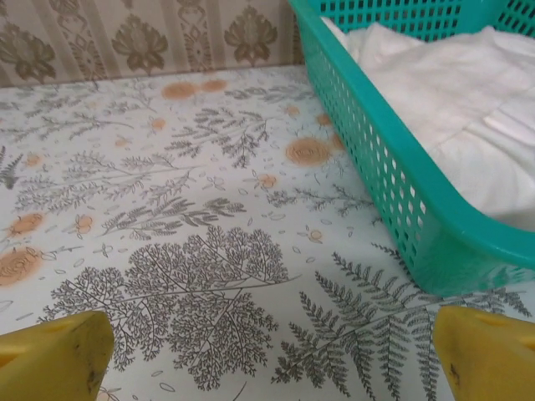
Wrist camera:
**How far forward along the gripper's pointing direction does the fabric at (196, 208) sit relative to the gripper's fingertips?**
0.159 m.

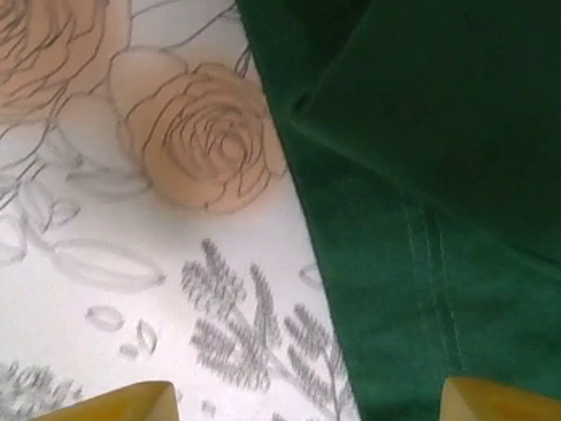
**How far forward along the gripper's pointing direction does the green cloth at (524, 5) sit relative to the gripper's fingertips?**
0.014 m.

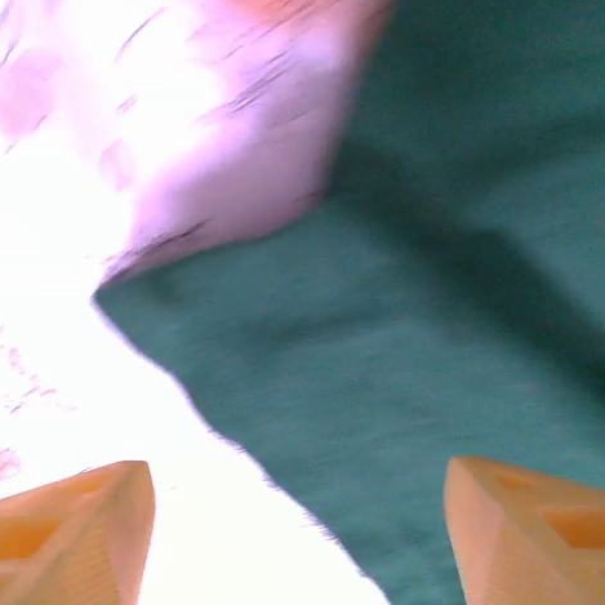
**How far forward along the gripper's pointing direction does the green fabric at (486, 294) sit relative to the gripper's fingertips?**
0.055 m.

